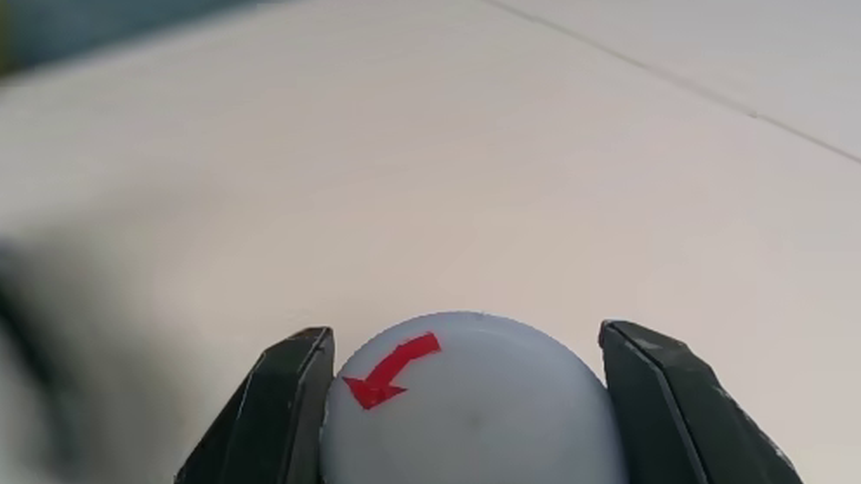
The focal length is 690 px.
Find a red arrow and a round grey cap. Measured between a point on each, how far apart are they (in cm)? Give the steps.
Red arrow: at (391, 372), depth: about 11.4 cm
Round grey cap: at (478, 476), depth: about 10.1 cm
Difference across the image: about 1.9 cm
Depth difference = 11.4 - 10.1 = 1.3 cm
Total distance = sqrt(difference across the image^2 + depth difference^2) = sqrt(1.9^2 + 1.3^2) = 2.3 cm
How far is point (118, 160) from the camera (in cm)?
53.2
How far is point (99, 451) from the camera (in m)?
0.323
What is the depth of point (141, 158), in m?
0.528
